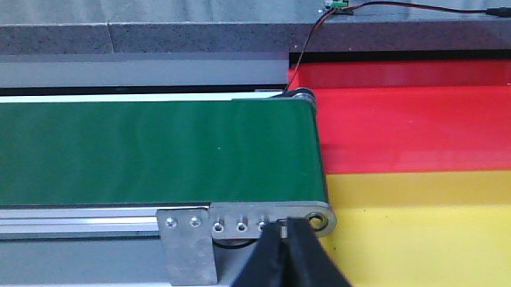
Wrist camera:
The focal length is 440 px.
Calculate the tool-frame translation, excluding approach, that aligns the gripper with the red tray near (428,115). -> right by 16.9 cm, then down by 9.0 cm
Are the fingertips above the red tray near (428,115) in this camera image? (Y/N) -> N
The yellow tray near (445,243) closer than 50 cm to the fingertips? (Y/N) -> Y
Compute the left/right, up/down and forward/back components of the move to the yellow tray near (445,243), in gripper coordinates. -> right by 12.2 cm, then down by 12.7 cm, then forward by 19.3 cm
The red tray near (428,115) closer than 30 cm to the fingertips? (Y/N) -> N
